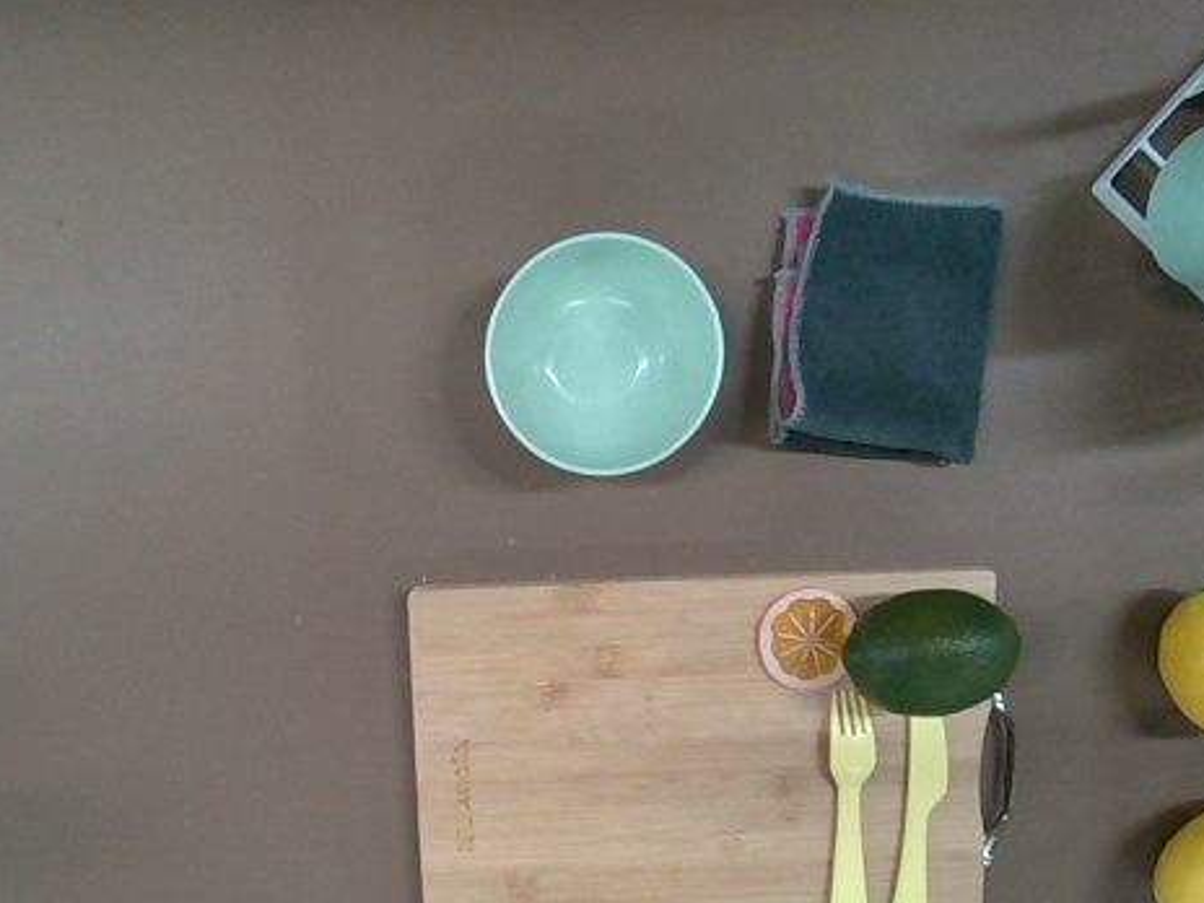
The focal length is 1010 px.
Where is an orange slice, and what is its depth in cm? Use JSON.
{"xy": [805, 624], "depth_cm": 55.9}
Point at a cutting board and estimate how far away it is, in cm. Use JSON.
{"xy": [626, 792], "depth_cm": 58.1}
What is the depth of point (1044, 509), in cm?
56.7
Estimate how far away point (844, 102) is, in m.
0.538
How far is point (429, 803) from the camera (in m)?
0.585
